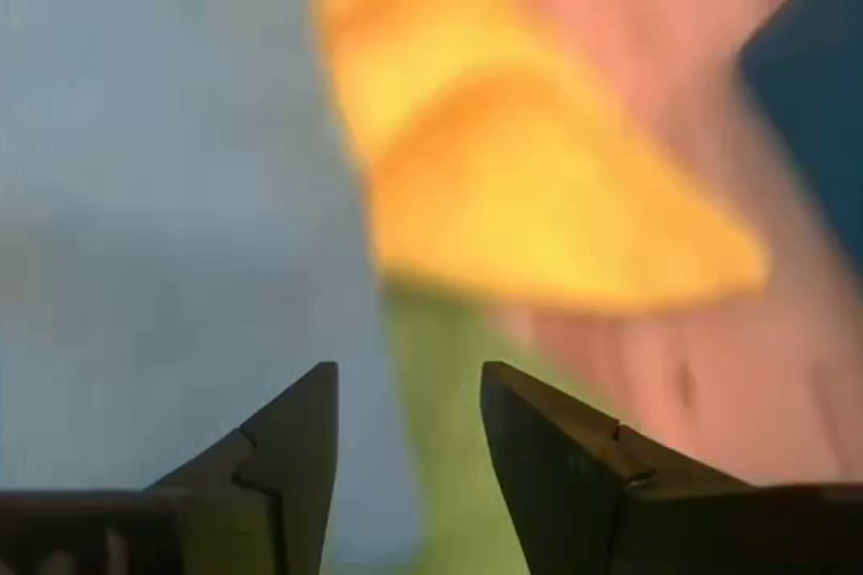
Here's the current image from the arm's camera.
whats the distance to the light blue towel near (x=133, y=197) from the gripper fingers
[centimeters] 14.4
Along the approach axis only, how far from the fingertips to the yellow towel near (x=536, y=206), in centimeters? 10.1
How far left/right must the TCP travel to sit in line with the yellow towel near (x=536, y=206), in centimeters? right by 5.6
